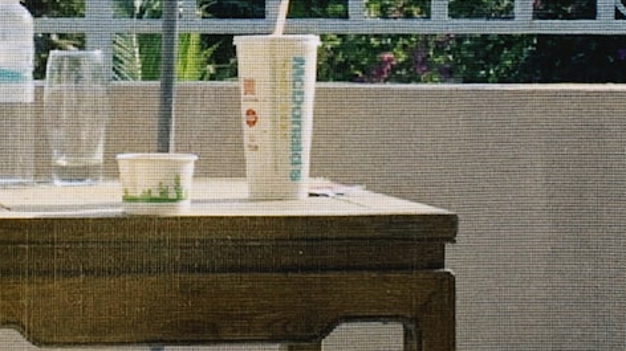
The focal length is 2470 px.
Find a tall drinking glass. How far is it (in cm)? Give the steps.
Pixel: (76, 114)
Opposite edges: (74, 49), (77, 183)
Span in pixels = √((77 - 74)² + (183 - 49)²) = 134 px
Real span ≈ 14.9 cm
Depth = focal length · real span / span in pixels = 2470 · 14.9 / 134 = 274.6 cm
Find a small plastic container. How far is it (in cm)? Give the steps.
Pixel: (157, 182)
Opposite edges: (121, 182), (191, 180)
Span in pixels = √((191 - 121)² + (182 - 180)²) = 70 px
Real span ≈ 7.6 cm
Depth = focal length · real span / span in pixels = 2470 · 7.6 / 70 = 268.2 cm
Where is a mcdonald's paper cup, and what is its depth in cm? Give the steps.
Pixel: (276, 111)
Opposite edges: (276, 36), (277, 198)
Span in pixels = √((277 - 276)² + (198 - 36)²) = 162 px
Real span ≈ 18.0 cm
Depth = focal length · real span / span in pixels = 2470 · 18.0 / 162 = 274.4 cm
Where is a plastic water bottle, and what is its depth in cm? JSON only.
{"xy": [5, 88], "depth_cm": 272.6}
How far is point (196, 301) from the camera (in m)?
2.644
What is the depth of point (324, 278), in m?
2.640
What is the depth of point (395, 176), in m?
2.779
